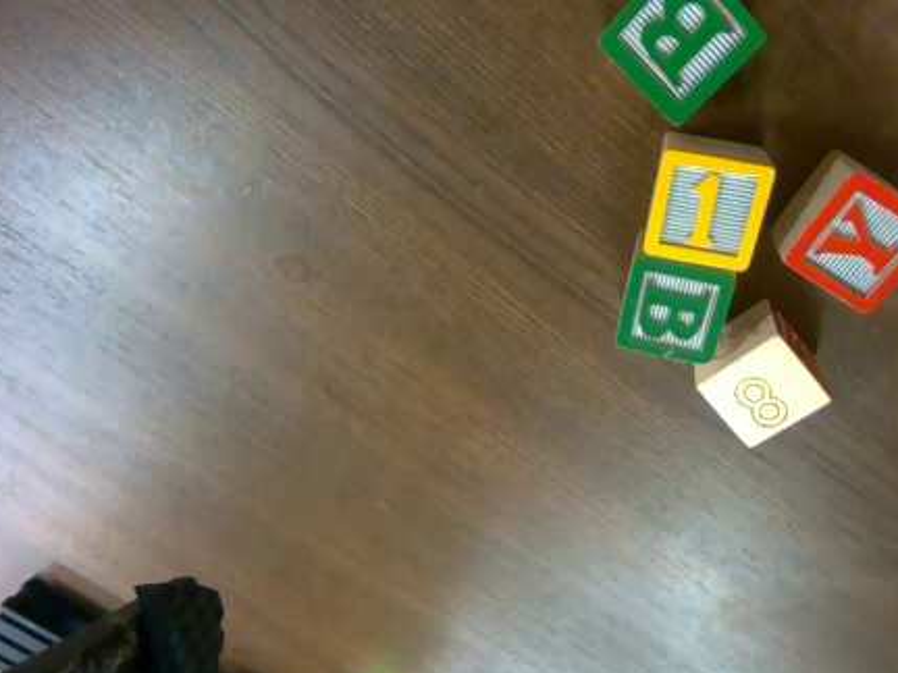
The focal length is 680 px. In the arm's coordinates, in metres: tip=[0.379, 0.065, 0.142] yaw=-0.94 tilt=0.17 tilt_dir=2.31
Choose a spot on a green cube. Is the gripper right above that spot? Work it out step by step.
Green cube: pixel (678, 293)
Spot straight below the gripper: (616, 303)
Offset right in the image: about 0.019 m
Offset up in the image: about 0.005 m
Image right, in the arm's axes = (cos(yaw), sin(yaw)) = (cos(-0.94), sin(-0.94)) = (0.590, -0.808)
Image up, in the arm's axes = (-sin(yaw), cos(yaw)) = (0.808, 0.590)
Move = offset right * image right + offset up * image up = 0.019 * (0.590, -0.808) + 0.005 * (0.808, 0.590) = (0.015, -0.012) m
Goal = tip + move = (0.379, 0.065) + (0.015, -0.012) = (0.394, 0.053) m
Distance to move = sqrt(0.015^2 + (-0.012)^2) = 0.019 m
Lined up (within 0.02 m)? 0.019 < 0.02, so yes
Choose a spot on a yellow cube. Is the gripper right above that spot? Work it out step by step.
Yellow cube: pixel (714, 175)
Spot straight below the gripper: (616, 303)
Offset right in the image: about 0.024 m
Offset up in the image: about 0.040 m
Image right, in the arm's axes = (cos(yaw), sin(yaw)) = (cos(-0.94), sin(-0.94)) = (0.590, -0.808)
Image up, in the arm's axes = (-sin(yaw), cos(yaw)) = (0.808, 0.590)
Move = offset right * image right + offset up * image up = 0.024 * (0.590, -0.808) + 0.040 * (0.808, 0.590) = (0.046, 0.004) m
Goal = tip + move = (0.379, 0.065) + (0.046, 0.004) = (0.425, 0.069) m
Distance to move = sqrt(0.046^2 + 0.004^2) = 0.046 m
Lined up (within 0.02 m)? 0.046 >= 0.02, so no
